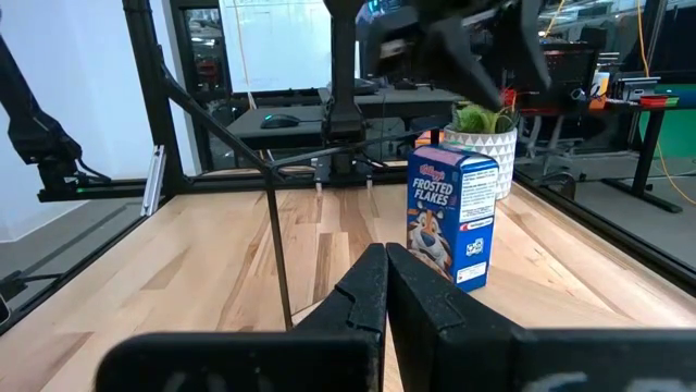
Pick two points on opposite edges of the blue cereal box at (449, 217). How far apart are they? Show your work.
Real size ≈ 8.0 cm
Endpoints: (406, 214), (493, 222)
Apparent size = √((493 − 406)² + (222 − 214)²) = 87 px
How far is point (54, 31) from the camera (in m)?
2.514
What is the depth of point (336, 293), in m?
0.072
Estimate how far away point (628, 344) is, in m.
0.035
